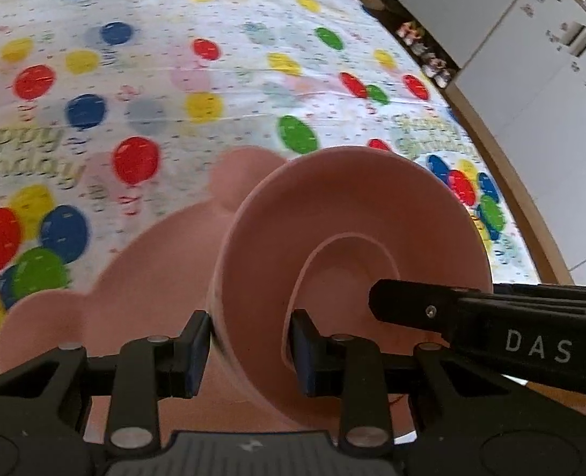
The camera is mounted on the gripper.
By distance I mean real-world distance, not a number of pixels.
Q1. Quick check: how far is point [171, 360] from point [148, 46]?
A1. 0.411 meters

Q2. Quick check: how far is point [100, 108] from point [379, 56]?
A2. 0.427 meters

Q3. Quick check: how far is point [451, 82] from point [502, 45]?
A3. 0.431 meters

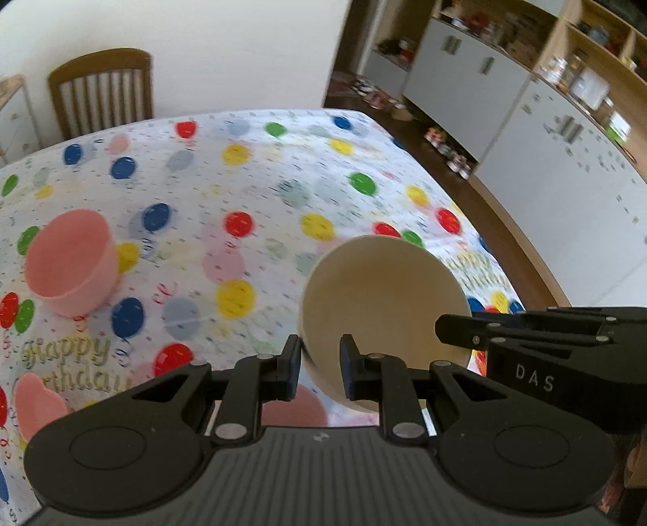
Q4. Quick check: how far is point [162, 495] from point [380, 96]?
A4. 2.932 meters

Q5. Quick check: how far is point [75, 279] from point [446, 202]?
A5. 0.555 meters

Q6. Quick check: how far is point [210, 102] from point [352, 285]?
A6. 1.207 meters

